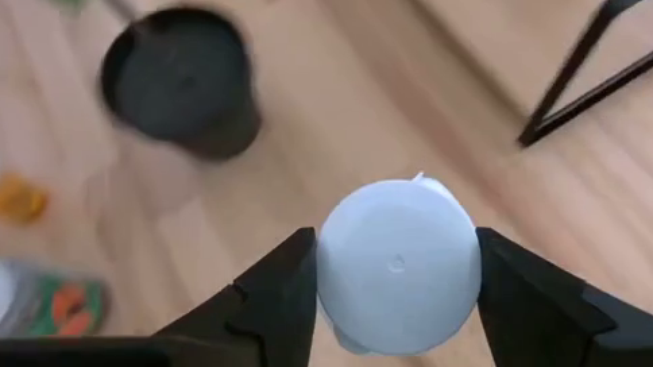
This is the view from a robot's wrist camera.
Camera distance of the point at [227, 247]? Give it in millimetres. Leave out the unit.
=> 395
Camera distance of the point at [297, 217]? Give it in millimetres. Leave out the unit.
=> 394
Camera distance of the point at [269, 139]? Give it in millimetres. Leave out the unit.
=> 425
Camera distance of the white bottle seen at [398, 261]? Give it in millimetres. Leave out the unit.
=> 103
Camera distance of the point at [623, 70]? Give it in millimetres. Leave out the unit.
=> 347
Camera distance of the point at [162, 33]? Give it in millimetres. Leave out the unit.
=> 377
